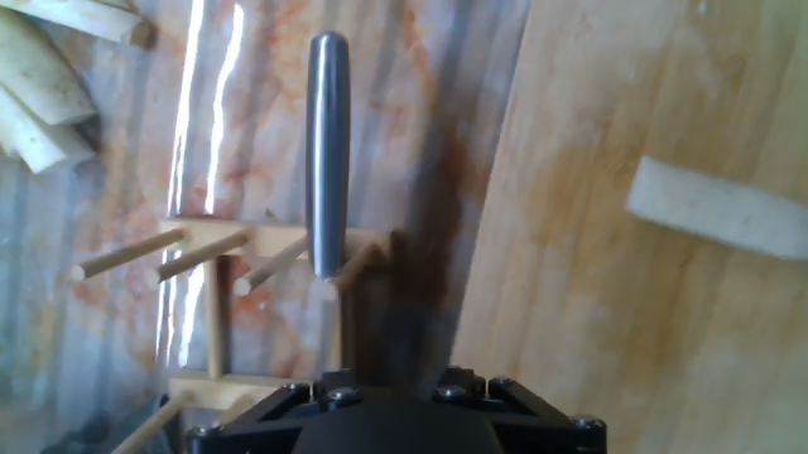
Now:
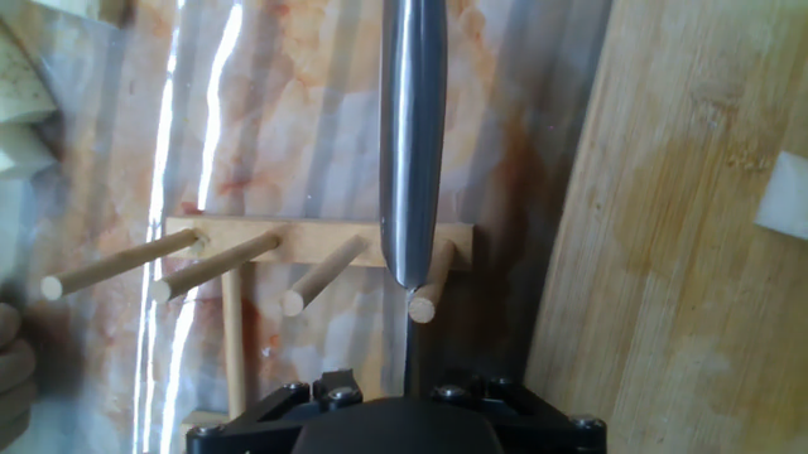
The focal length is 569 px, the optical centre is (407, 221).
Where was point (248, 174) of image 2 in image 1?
[247, 166]
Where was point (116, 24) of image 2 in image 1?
[143, 47]
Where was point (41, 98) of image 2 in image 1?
[84, 105]
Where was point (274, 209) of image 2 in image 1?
[267, 196]
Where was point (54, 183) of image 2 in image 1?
[94, 171]
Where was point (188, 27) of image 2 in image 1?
[199, 51]
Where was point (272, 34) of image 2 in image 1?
[265, 58]
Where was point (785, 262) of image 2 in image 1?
[647, 239]
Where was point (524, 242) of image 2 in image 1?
[459, 222]
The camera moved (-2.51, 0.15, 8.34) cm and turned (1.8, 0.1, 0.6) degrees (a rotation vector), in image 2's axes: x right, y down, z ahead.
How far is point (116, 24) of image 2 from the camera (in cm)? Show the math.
In image 1: (143, 47)
Lens distortion: small
With the camera's turn undone = (143, 47) rotated by (-1.8, -0.1, -0.6) degrees = (142, 69)
Parallax in y = 69 - 24 = 45 px
Pixels from centre = 69 - 221 = -152 px
Depth = (focal length · move down - pixels from centre · move ahead) / parallax = (569 · 0.15 - (-152) · 8.34) / 45 = (85.35 - (-1267.68)) / 45 = 1353.03 / 45 = 30.1 cm
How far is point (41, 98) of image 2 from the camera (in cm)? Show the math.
In image 1: (84, 105)
Lens distortion: small
With the camera's turn undone = (84, 105) rotated by (-1.8, -0.1, -0.6) degrees = (83, 127)
Parallax in x = 83 - 41 = 42 px
Pixels from centre = 83 - 407 = -324 px
Depth = (focal length · move right - pixels from centre · move ahead) / parallax = (569 · (-2.51) - (-324) · 8.34) / 42 = (-1428.19 - (-2702.16)) / 42 = 1273.97 / 42 = 30.3 cm
